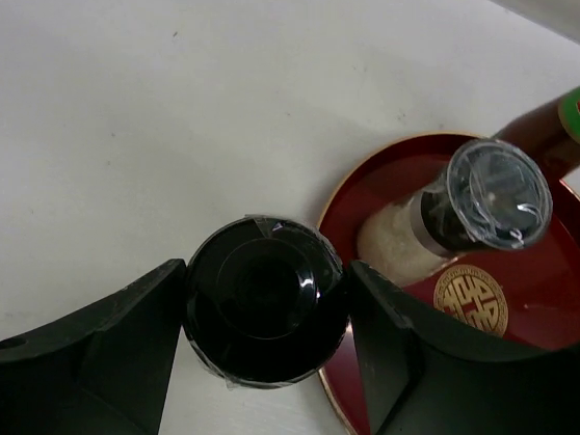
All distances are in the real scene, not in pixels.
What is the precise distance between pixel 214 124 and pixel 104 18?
5.32 inches

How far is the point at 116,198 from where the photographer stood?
0.300 m

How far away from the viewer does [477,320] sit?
0.337 metres

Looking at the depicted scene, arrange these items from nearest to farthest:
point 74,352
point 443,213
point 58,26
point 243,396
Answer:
1. point 74,352
2. point 443,213
3. point 243,396
4. point 58,26

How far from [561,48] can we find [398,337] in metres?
0.540

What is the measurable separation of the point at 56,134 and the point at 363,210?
0.250 m

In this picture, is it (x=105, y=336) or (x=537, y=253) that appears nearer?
(x=105, y=336)

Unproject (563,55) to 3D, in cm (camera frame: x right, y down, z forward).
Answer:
(31.7, -18.8, 47.7)

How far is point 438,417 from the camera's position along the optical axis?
6.5 centimetres

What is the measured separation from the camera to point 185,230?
0.305 meters

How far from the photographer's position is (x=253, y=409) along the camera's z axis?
0.277 meters

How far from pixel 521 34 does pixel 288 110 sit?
1.016ft

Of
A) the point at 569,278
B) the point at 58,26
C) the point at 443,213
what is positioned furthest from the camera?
the point at 569,278

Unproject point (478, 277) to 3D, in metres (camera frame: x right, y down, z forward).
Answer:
(0.162, 0.052, 0.350)

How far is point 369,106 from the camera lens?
38.5cm

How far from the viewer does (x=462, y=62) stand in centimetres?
43.3

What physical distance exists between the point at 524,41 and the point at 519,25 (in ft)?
0.071

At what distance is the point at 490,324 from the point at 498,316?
0.039ft

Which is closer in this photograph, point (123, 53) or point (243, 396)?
point (243, 396)

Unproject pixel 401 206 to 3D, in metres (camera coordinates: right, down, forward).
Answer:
(0.077, -0.008, 0.281)

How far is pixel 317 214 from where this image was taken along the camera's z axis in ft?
1.103

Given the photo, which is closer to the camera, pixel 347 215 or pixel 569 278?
pixel 347 215

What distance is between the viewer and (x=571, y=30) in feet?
1.686
